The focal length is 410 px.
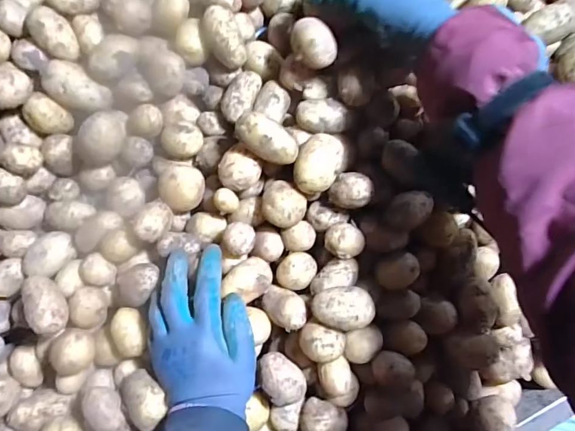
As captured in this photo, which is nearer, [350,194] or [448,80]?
[448,80]

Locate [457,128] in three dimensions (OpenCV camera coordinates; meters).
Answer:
(0.133, -0.068, 0.316)

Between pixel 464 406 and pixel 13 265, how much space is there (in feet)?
1.758

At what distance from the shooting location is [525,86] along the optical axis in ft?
0.962

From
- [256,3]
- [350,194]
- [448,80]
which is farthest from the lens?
[256,3]

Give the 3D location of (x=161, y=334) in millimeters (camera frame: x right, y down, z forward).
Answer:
(-122, 117, 416)

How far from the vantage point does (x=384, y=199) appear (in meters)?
0.451

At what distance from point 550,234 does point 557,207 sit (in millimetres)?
19

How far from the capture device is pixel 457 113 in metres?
0.313

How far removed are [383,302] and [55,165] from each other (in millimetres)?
390

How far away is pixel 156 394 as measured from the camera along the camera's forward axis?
423mm

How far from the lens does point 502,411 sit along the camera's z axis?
43.7cm

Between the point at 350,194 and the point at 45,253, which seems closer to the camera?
the point at 350,194

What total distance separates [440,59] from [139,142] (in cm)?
32.2

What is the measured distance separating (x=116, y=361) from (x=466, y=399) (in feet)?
1.311

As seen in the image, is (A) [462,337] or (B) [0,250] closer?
(A) [462,337]

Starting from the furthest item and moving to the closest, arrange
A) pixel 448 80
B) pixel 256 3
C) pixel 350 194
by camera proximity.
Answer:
1. pixel 256 3
2. pixel 350 194
3. pixel 448 80

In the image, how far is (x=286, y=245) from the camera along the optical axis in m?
0.456

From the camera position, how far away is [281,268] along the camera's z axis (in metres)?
0.446

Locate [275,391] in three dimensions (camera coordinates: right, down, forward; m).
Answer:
(-0.011, 0.177, 0.419)

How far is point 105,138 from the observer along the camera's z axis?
439 millimetres

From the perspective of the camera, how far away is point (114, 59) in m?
0.444

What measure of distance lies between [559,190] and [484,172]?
0.055 m
